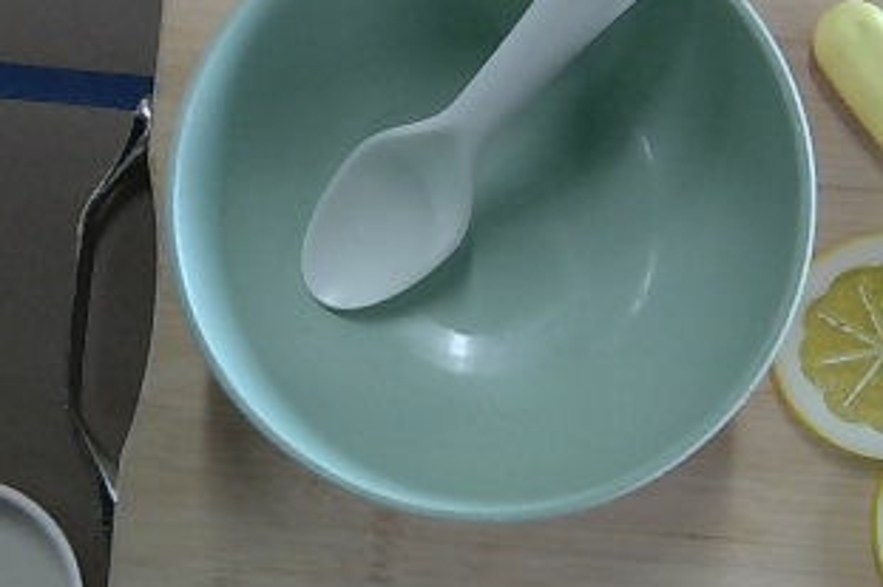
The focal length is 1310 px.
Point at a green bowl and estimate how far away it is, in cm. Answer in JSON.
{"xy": [609, 310], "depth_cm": 31.5}
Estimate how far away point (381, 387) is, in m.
0.315
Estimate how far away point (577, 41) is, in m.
0.282
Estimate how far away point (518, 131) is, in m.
0.326
